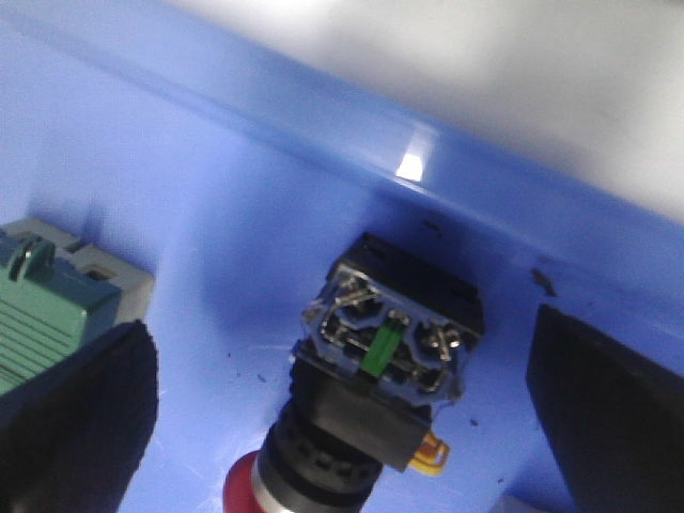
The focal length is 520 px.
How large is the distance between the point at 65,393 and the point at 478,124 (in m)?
0.10

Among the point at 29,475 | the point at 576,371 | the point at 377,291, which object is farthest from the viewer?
the point at 377,291

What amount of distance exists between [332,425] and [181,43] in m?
0.09

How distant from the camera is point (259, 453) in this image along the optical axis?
0.13 m

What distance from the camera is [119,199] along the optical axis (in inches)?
6.06

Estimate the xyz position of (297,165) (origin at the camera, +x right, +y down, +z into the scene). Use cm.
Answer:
(-1.2, -1.8, 14.0)

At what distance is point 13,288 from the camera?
0.13 metres

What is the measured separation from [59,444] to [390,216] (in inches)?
3.52

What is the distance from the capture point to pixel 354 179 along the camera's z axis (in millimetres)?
135

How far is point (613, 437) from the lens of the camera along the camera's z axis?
77 mm

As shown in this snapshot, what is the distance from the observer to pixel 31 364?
137mm

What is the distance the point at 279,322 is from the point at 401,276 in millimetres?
49

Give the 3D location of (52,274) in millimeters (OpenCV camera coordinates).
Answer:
(-74, 10, 134)

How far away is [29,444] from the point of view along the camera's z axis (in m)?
0.06

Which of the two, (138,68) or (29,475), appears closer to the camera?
(29,475)

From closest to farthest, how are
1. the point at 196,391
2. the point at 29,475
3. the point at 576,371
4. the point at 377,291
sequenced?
1. the point at 29,475
2. the point at 576,371
3. the point at 377,291
4. the point at 196,391

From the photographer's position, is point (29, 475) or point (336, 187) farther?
point (336, 187)

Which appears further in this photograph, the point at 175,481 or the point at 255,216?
the point at 175,481

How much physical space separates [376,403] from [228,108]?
7.2cm

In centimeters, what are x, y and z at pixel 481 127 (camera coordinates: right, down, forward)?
(3.4, -2.6, 13.1)

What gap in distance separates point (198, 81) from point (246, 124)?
0.090ft

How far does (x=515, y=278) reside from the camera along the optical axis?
13.2 centimetres

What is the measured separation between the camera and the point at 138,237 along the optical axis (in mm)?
155
